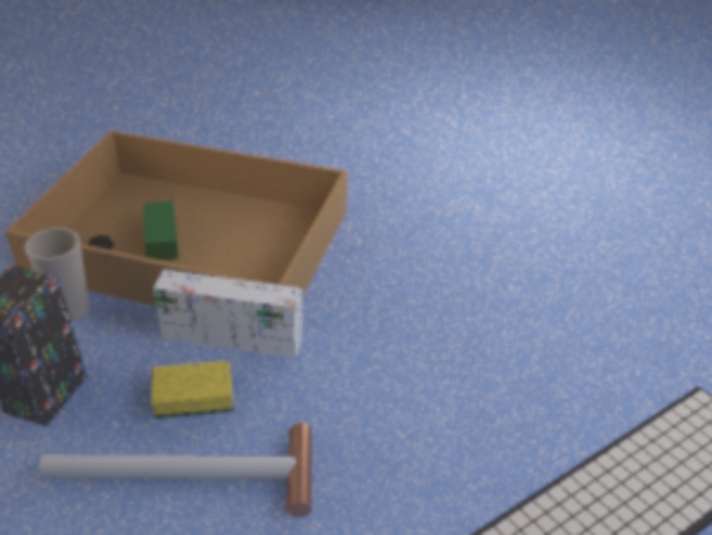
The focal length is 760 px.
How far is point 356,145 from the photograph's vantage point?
1.404 meters

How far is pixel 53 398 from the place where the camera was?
85.3cm

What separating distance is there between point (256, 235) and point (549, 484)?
58.2cm

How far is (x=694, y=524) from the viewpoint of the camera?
0.775 metres

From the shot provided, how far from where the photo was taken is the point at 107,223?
3.866 feet

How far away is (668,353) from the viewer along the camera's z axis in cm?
100.2

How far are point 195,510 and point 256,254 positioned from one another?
1.485 ft

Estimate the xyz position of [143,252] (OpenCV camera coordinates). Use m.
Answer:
(-0.316, -0.022, 1.124)

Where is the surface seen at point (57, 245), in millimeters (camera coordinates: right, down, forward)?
(-390, -29, 988)

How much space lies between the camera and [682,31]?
73.33 inches

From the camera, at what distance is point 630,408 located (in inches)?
36.29

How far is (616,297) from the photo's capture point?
1091mm

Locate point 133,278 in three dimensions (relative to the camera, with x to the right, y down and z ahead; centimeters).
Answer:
(-29.9, 1.4, 101.2)

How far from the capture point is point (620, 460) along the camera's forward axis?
32.86 inches

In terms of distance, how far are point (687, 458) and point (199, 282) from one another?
599 millimetres
